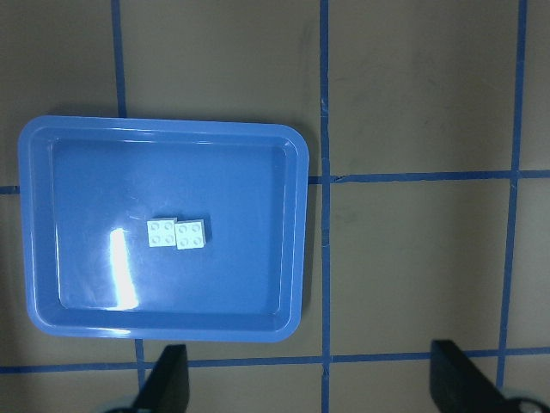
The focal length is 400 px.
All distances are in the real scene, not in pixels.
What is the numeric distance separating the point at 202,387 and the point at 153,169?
0.30 m

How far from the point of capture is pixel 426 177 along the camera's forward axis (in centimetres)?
50.3

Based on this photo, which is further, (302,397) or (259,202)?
(302,397)

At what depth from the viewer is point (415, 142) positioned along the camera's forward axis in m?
0.50

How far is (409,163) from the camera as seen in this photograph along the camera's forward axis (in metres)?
0.50

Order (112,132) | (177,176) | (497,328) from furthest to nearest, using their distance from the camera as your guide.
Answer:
(497,328) → (177,176) → (112,132)

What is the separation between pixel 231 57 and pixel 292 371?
0.41m

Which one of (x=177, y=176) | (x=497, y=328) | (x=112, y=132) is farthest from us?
(x=497, y=328)

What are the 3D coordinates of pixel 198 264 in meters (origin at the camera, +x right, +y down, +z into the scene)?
(-0.101, 0.075, 0.514)

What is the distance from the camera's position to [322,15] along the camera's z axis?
47.3 centimetres

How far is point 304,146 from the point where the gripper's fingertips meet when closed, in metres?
0.33

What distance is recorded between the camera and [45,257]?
0.49 metres

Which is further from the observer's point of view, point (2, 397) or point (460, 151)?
point (2, 397)

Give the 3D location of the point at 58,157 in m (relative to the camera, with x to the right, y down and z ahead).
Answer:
(-0.267, -0.061, 0.490)

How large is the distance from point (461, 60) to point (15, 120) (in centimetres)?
54.6

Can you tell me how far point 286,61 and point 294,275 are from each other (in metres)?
0.26

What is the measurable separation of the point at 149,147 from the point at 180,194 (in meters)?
0.07

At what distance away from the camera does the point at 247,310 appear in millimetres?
523

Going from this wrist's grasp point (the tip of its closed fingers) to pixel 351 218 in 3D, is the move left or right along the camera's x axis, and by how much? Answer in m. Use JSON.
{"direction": "right", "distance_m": 0.084}

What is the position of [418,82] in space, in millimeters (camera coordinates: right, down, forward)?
(173, -151, 486)

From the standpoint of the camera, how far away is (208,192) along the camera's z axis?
0.50 metres

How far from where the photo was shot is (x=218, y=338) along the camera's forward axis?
495mm

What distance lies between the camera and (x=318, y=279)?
52.0 cm

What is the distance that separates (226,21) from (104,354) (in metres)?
0.45

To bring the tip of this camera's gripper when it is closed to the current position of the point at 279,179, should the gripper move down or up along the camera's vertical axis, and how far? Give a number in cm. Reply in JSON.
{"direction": "up", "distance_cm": 9.1}

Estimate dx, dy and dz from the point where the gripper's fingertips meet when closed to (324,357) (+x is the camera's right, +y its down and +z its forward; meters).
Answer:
(0.052, 0.145, 0.376)

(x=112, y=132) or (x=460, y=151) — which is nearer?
(x=112, y=132)
